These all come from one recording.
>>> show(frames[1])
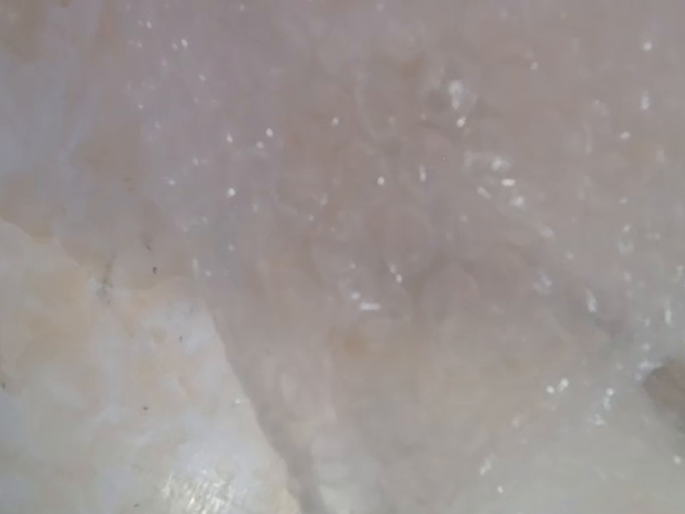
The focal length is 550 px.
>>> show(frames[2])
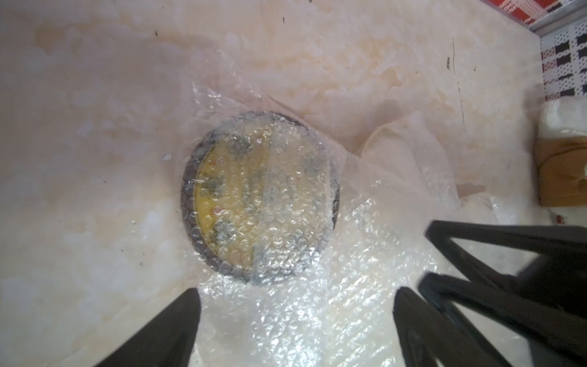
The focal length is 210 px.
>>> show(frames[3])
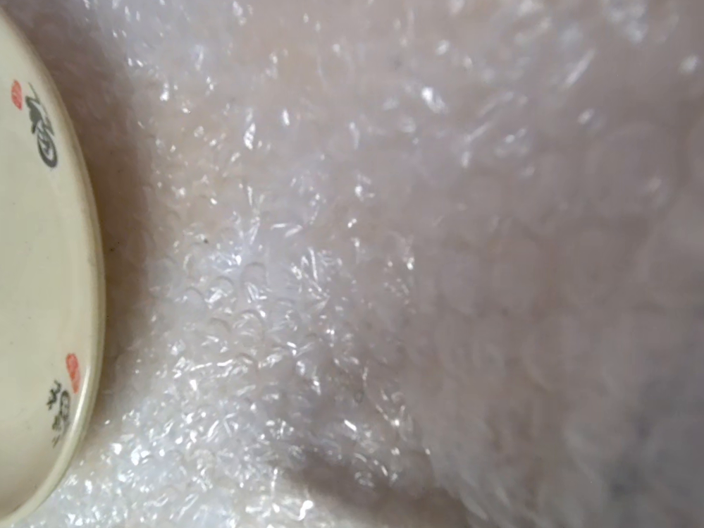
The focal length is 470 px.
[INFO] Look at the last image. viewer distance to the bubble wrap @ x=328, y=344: 10 centimeters
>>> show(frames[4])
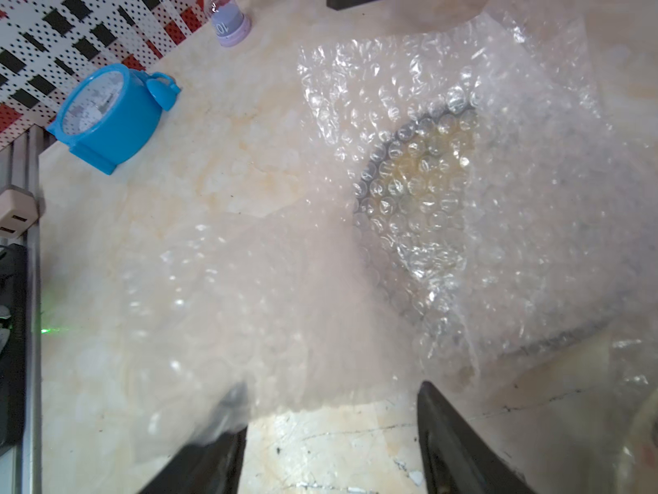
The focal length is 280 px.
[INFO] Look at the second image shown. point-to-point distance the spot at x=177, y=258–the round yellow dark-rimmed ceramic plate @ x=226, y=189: 7 centimeters
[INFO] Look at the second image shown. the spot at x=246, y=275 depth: 20 centimeters
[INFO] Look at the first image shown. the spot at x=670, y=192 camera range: 16 centimeters
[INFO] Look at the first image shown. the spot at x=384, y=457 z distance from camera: 17 centimeters
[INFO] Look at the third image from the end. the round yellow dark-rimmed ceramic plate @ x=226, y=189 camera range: 20 centimeters
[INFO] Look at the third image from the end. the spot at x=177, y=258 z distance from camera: 18 centimeters
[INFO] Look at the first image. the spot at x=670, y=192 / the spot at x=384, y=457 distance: 11 centimeters
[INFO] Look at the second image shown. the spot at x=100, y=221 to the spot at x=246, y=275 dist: 12 centimeters
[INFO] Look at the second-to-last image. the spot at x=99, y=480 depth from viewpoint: 13 centimeters
